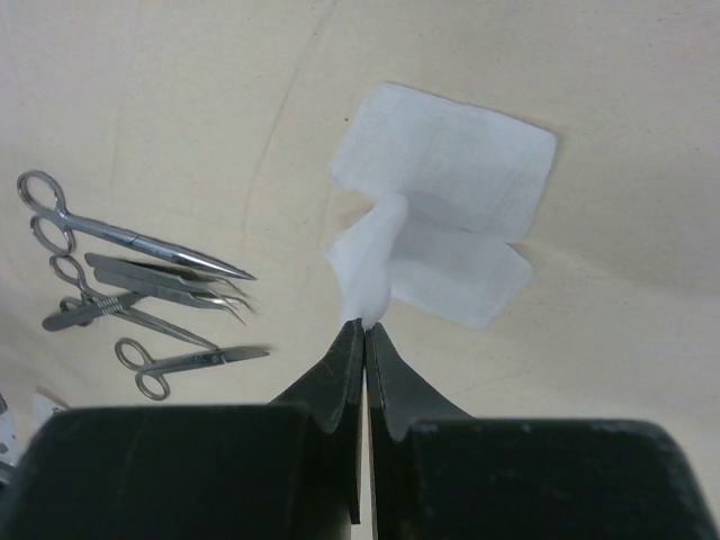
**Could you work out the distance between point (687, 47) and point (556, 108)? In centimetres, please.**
Approximately 4.0 centimetres

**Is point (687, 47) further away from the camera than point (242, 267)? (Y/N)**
N

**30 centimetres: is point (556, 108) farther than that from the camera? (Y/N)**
N

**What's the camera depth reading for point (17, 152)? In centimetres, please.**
Approximately 25.1 centimetres

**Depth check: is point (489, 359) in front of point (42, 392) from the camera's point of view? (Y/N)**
Y

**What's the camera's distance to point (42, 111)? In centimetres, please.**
Approximately 23.2 centimetres

